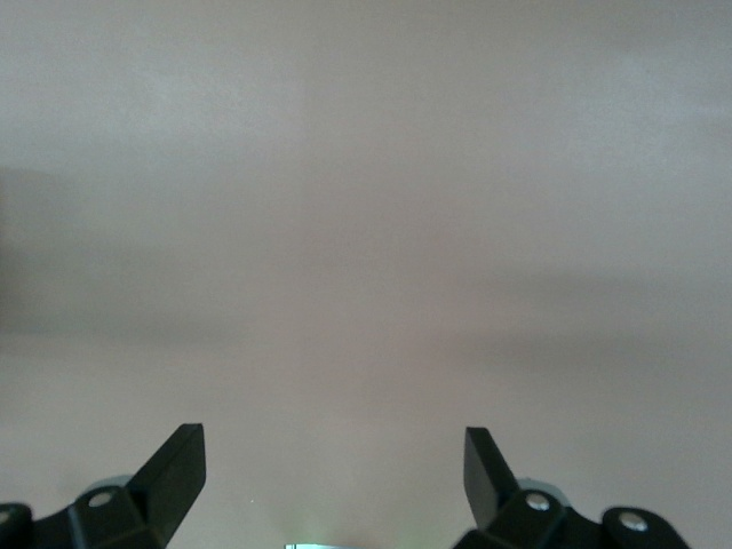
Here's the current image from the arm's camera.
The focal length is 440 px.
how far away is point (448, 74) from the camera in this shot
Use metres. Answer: 0.501 metres.
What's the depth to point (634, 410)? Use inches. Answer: 23.2 inches.
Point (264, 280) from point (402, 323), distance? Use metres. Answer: 0.184 metres.
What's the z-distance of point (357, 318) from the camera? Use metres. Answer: 0.572 metres.
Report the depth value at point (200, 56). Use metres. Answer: 0.505 metres.
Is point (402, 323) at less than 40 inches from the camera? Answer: Yes.
